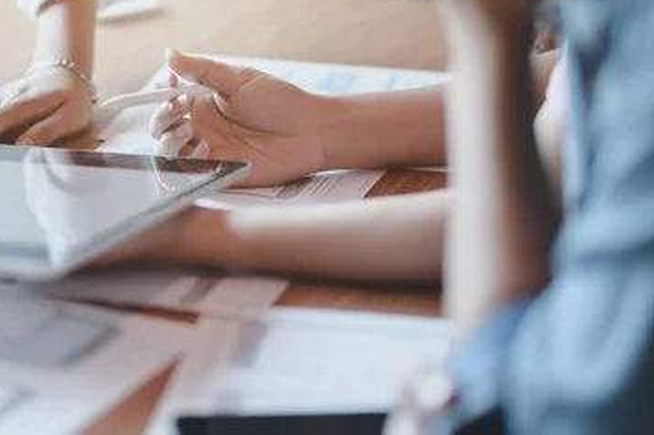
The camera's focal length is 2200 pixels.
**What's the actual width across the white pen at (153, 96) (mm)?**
About 9 millimeters.

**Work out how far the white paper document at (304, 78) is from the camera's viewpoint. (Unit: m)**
About 1.58 meters.

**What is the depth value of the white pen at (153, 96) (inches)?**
About 58 inches.

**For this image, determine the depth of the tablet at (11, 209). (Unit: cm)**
About 126 centimeters.

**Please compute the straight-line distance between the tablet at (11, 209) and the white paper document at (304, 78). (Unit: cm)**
About 38 centimeters.

